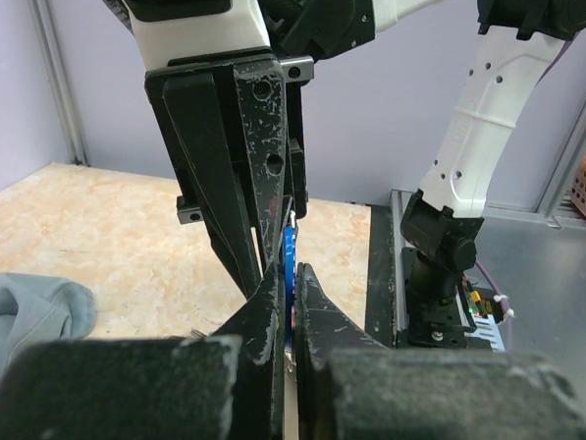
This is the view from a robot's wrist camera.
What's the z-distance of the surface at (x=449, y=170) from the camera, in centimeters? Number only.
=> 42.6
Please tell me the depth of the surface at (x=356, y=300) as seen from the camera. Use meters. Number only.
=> 0.531
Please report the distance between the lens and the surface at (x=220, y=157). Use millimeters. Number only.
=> 168
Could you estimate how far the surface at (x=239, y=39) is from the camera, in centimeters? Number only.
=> 16.2
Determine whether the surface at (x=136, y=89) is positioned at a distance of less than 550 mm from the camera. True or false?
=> False
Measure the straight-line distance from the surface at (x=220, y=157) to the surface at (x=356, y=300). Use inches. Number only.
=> 16.0
